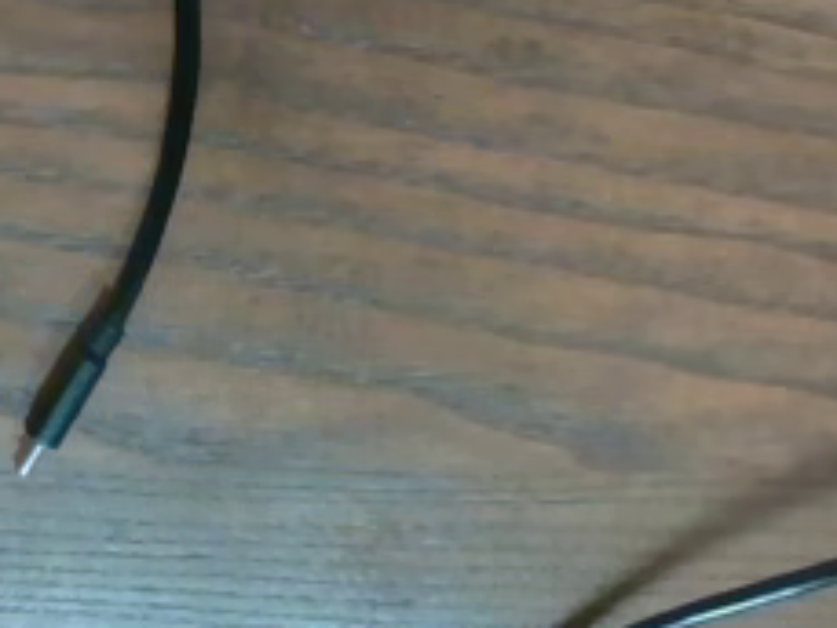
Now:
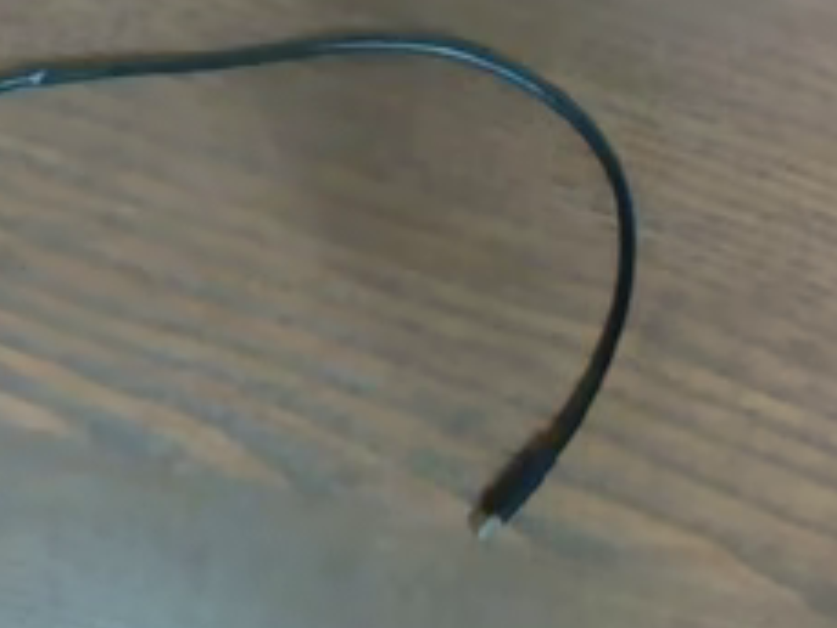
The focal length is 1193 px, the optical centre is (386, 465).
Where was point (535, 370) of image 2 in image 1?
[67, 180]
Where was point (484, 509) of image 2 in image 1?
[30, 423]
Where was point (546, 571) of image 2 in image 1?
[153, 490]
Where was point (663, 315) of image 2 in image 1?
[267, 44]
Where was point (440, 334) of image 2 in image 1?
out of view
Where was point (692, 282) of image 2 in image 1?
out of view
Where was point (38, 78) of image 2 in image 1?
out of view
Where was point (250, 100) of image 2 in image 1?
out of view
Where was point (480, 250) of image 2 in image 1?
out of view
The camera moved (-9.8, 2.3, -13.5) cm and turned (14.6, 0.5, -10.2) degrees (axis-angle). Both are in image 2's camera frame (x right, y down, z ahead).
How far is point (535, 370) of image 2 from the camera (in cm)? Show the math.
In image 1: (67, 180)
Lens distortion: small
Without the rotation = (67, 180) rotated by (-14.6, -0.5, 10.2) degrees = (94, 437)
Disparity in x = 94 − 535 = -441 px
Pixels from centre = 94 − 386 = -292 px
Depth = (focal length × move right − pixels from centre × move ahead) ÷ disparity = (1193 × (-9.8) − (-292) × (-13.5)) ÷ (-441) = (-11691.4 − 3942) ÷ (-441) = -15633.4 ÷ (-441) = 35.4 cm
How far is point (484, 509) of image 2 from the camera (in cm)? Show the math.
In image 1: (30, 423)
Lens distortion: small
Without the rotation = (30, 423) rotated by (-14.6, -0.5, 10.2) degrees = (-2, 664)
Disparity in x = -2 − 484 = -486 px
Pixels from centre = -2 − 386 = -388 px
Depth = (focal length × move right − pixels from centre × move ahead) ÷ disparity = (1193 × (-9.8) − (-388) × (-13.5)) ÷ (-486) = (-11691.4 − 5238) ÷ (-486) = -16929.4 ÷ (-486) = 34.8 cm
